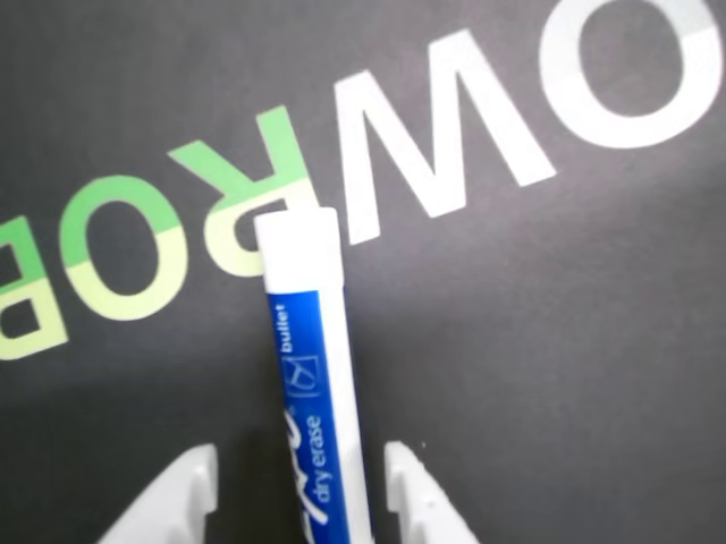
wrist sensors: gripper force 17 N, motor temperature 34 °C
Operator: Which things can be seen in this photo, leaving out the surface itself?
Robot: A marker, large printed letters, gripper fingertips
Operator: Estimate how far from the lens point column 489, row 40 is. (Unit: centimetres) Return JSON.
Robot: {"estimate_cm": 8.9}
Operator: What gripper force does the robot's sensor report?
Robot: The sensor reports a gripper force of 17 N.
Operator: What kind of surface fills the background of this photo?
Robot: A dark, flat surface
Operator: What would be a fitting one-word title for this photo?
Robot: Stationery
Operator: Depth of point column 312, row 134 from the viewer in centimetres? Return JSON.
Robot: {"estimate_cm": 9.7}
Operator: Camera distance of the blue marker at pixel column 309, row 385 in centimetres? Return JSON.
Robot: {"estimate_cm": 8.6}
